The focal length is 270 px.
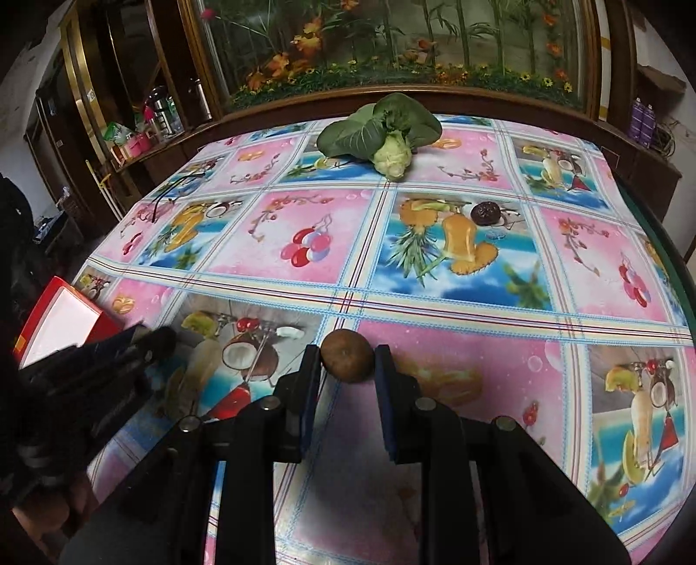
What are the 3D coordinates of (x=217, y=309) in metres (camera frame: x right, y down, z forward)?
(-0.092, 0.016, 0.178)

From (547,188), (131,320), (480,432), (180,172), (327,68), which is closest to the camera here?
(480,432)

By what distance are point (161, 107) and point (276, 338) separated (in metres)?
1.87

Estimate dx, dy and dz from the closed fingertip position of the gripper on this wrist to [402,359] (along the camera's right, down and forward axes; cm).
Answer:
(2.9, 0.1, 0.4)

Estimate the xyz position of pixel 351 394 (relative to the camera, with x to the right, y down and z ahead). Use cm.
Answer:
(0.3, 5.3, 12.5)

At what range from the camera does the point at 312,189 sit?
0.884 feet

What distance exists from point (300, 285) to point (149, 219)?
1.063 ft

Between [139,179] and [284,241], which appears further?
[139,179]

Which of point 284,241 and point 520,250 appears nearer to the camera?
point 520,250

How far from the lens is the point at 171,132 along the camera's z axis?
119.3 cm

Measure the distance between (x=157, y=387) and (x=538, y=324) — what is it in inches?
9.81

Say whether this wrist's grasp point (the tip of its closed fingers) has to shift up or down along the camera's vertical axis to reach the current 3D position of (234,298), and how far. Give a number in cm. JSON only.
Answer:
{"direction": "up", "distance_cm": 2.8}

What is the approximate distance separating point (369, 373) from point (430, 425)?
5.4 centimetres

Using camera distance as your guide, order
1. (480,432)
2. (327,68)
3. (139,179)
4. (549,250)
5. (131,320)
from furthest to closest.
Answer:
(139,179) > (327,68) > (131,320) > (549,250) > (480,432)

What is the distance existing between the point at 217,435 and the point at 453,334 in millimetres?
123

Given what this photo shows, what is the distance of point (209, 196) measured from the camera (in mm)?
319

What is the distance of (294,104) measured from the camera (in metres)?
0.95

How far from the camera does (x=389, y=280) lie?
170mm

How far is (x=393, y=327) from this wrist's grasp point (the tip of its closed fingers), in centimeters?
3.4

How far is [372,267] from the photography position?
0.18m

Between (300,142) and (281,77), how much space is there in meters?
0.94

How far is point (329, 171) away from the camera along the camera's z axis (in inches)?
11.58

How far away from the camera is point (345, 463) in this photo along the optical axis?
0.10 m

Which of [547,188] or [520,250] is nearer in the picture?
[520,250]

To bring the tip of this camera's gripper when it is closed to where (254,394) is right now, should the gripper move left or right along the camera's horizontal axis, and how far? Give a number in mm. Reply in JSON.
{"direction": "left", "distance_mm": 50}

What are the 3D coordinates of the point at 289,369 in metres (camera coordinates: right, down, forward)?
(-0.030, 0.045, 0.139)

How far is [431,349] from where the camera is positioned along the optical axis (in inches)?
5.27
